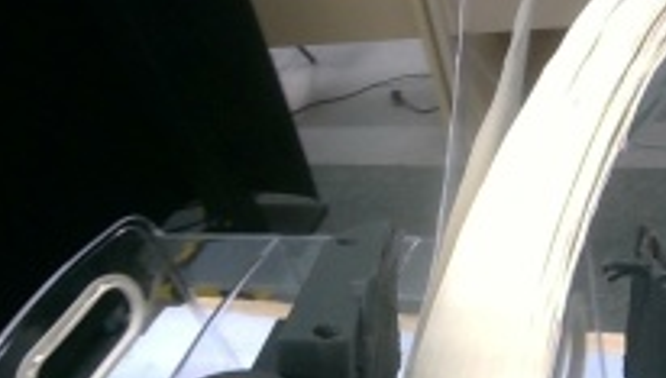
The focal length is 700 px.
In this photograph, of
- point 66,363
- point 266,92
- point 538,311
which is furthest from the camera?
point 266,92

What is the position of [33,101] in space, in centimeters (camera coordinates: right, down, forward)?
(-53.2, -15.5, 139.1)

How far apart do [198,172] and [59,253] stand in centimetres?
32.3

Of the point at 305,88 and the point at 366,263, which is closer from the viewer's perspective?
the point at 366,263

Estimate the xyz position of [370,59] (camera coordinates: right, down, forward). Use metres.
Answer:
(0.136, -0.440, 2.448)

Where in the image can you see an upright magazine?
(528, 266)

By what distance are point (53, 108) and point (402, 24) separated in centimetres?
76.6

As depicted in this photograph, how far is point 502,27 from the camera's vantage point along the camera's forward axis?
1.559m

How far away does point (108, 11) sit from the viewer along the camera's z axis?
140.8 cm

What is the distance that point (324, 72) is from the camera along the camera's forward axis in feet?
8.123

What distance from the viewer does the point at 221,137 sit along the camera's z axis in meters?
1.564

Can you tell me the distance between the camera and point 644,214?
1.396m

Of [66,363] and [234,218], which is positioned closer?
[66,363]

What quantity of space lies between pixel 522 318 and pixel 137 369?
1.123ft

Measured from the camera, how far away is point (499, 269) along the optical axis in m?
0.086

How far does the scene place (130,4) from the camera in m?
1.397

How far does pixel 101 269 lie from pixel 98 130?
3.934 feet

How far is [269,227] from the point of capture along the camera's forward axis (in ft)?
5.674
